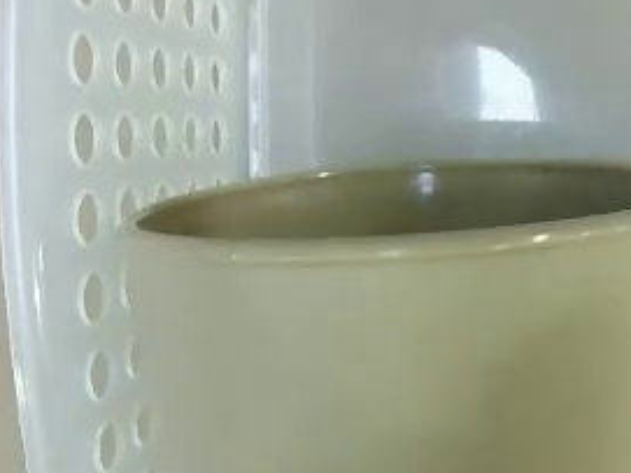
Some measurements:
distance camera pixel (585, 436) 8.5 centimetres
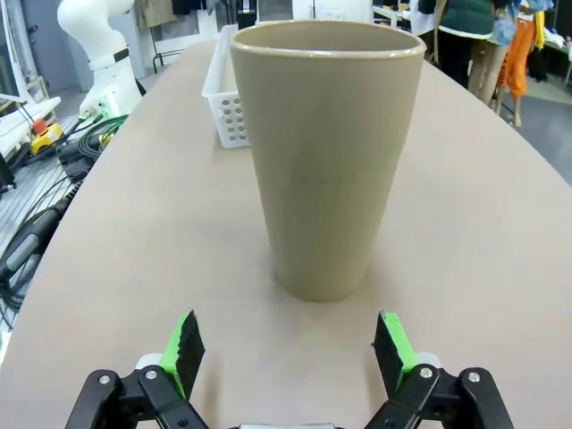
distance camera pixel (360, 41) 15.5 centimetres
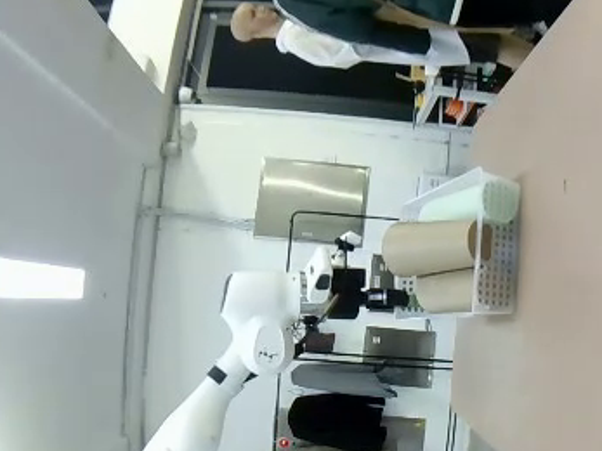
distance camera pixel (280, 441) 414.1 centimetres
